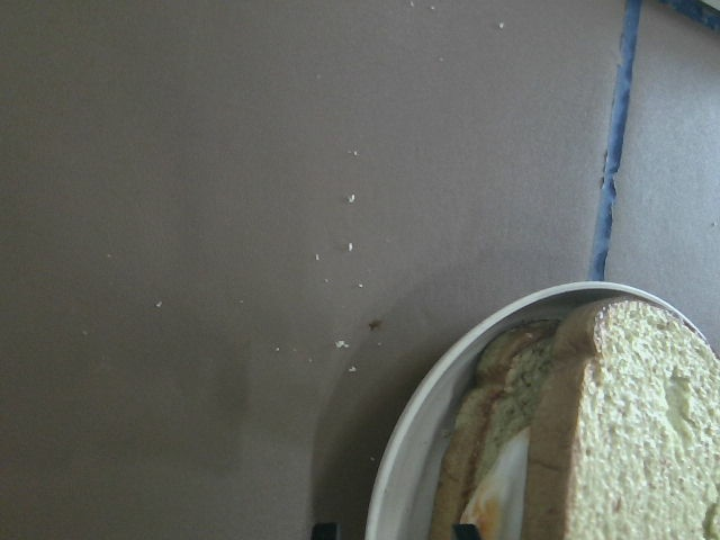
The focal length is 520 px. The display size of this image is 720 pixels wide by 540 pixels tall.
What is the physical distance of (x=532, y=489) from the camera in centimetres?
17.6

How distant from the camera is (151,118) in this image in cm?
18.2

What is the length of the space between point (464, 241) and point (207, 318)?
0.111 metres

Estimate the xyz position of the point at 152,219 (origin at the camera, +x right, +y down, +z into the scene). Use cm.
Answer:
(-7.2, -1.8, 18.1)

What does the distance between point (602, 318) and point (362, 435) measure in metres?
0.101

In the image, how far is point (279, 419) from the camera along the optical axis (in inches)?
7.73

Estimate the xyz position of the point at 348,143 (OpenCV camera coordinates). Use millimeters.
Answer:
(-5, -52, 208)

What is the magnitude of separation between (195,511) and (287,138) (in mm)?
140

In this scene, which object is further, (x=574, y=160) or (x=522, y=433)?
(x=574, y=160)

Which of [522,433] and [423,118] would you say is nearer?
[522,433]

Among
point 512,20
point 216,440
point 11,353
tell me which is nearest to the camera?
point 11,353

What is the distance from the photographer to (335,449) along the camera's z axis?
0.669 feet

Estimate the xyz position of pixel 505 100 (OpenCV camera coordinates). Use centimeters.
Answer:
(6.5, -7.8, 23.6)

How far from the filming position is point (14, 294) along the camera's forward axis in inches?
6.54

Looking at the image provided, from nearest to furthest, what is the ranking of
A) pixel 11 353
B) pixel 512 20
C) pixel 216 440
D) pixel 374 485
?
pixel 11 353, pixel 216 440, pixel 374 485, pixel 512 20

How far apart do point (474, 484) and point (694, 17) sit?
0.892 ft

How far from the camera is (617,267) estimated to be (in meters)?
0.258

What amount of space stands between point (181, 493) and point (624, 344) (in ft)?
0.553

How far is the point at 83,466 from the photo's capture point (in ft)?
0.566

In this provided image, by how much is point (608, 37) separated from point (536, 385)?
179mm

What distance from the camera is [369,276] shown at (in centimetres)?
21.0

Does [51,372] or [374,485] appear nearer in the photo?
[51,372]

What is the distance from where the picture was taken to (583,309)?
0.647ft
